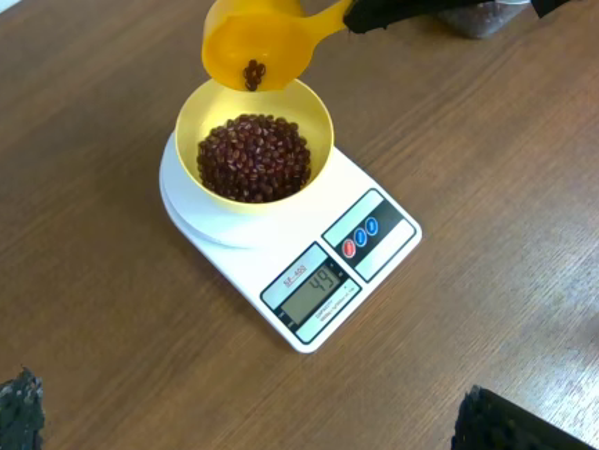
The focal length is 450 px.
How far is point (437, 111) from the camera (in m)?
0.450
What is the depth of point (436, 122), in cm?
44.6
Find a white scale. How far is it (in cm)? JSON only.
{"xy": [306, 261], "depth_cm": 37.3}
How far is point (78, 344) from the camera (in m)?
0.371
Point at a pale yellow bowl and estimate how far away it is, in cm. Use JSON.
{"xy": [217, 103], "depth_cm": 37.3}
